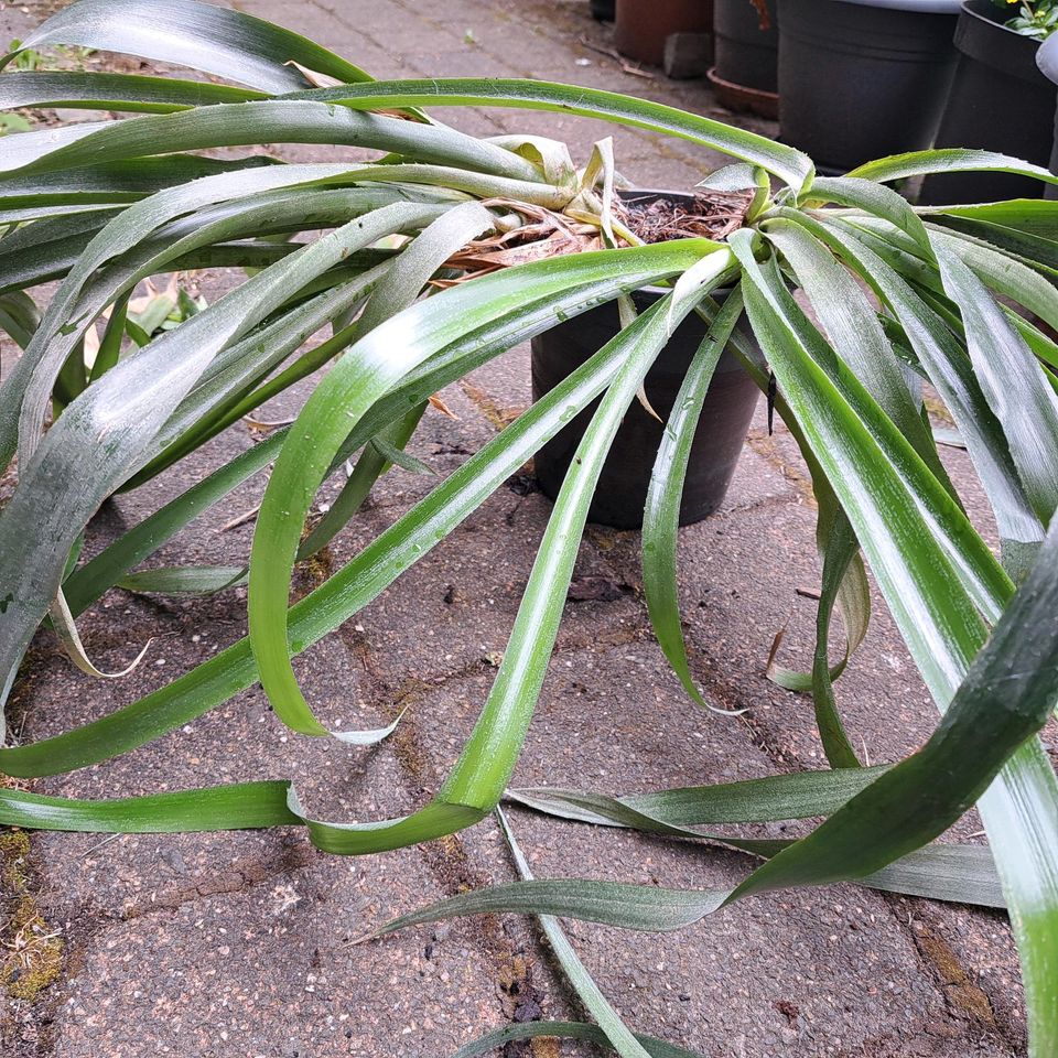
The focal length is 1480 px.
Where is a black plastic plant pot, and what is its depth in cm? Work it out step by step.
Pixel: (638, 423)
Edge pixels: (565, 321), (721, 503)
Size in the image = sqrt((721 - 565)^2 + (503 - 321)^2) = 240 px
Real size ≈ 17.6 cm
Distance = focal length * real size / size in the image = 1480 * 17.6 / 240 = 108.5 cm
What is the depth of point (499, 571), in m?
1.10
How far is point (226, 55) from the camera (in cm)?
98.9
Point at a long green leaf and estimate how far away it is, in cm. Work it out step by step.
Pixel: (575, 105)
Edge pixels: (298, 96), (809, 162)
Size in the image = sqrt((809 - 298)^2 + (162 - 96)^2) = 515 px
Real size ≈ 34.5 cm
Distance = focal length * real size / size in the image = 1480 * 34.5 / 515 = 99.1 cm
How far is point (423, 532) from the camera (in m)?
0.84
